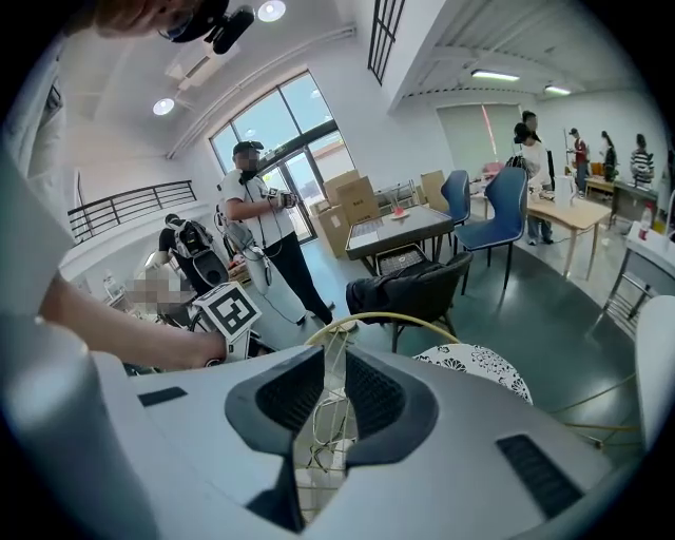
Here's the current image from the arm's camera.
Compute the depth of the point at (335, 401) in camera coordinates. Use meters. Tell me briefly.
It's roughly 0.74 m from the lens.
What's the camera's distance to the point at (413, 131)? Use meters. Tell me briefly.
2.58 m from the camera.
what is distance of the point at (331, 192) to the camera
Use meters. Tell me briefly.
2.65 m from the camera.
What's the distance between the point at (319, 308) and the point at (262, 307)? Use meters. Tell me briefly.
Straight line: 1.37 m.
